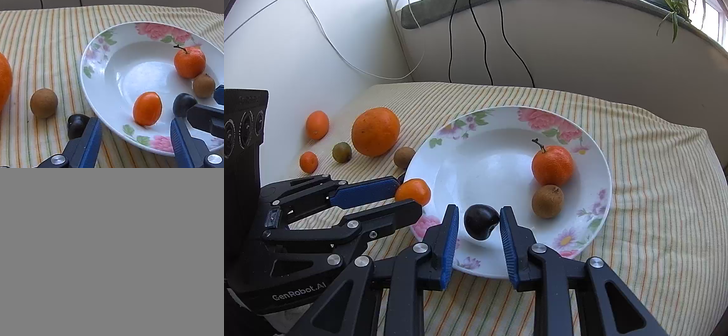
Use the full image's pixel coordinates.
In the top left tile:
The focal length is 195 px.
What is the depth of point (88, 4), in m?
0.48
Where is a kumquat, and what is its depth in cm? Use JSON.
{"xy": [147, 108], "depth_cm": 15.2}
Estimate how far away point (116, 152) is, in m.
0.15
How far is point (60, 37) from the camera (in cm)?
24.1
